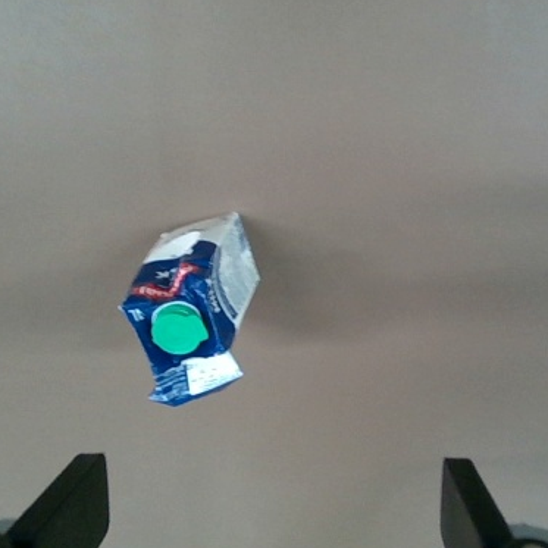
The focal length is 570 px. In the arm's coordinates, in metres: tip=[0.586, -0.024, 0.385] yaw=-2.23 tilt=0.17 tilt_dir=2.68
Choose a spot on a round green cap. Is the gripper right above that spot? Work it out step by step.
Round green cap: pixel (178, 329)
Spot straight below the gripper: (288, 216)
Error right in the image ~ -0.069 m
Error up in the image ~ -0.033 m
Image right, in the arm's axes = (cos(yaw), sin(yaw)) = (cos(-2.23), sin(-2.23)) = (-0.612, -0.790)
Image up, in the arm's axes = (-sin(yaw), cos(yaw)) = (0.790, -0.612)
Move = error right * image right + error up * image up = -0.069 * (-0.612, -0.790) + (-0.033) * (0.790, -0.612) = (0.016, 0.075) m
New position = tip + move = (0.586, -0.024) + (0.016, 0.075) = (0.602, 0.051) m
Distance to move = sqrt(0.016**2 + 0.075**2) = 0.077 m
Lined up (within 0.02 m)? 0.077 >= 0.02, so no
